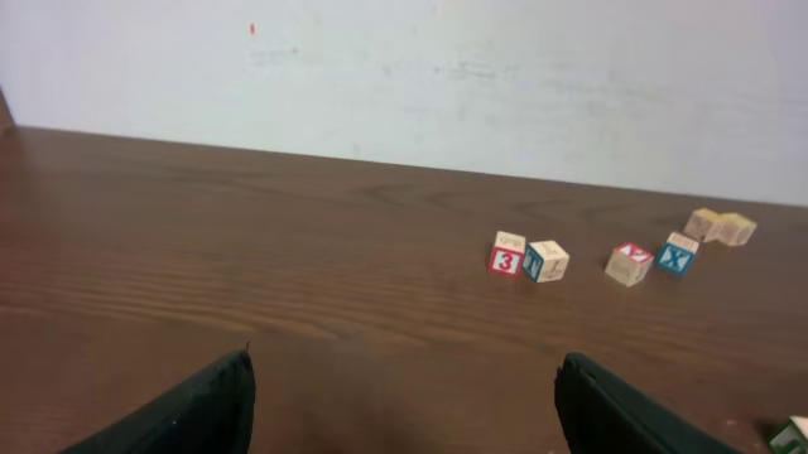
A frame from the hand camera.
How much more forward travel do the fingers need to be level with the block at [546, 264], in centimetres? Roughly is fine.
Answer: 27 centimetres.
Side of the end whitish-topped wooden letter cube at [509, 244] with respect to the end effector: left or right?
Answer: Right.
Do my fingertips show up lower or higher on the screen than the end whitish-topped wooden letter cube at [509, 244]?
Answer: Lower.
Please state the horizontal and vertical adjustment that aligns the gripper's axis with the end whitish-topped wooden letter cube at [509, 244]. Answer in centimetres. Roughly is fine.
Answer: Right 10 centimetres and down 12 centimetres.
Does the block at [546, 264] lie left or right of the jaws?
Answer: Right.
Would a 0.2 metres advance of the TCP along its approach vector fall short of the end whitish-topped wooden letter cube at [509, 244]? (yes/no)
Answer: Yes.
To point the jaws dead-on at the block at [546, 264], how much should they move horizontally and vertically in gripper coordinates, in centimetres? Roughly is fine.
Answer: Right 13 centimetres and down 13 centimetres.
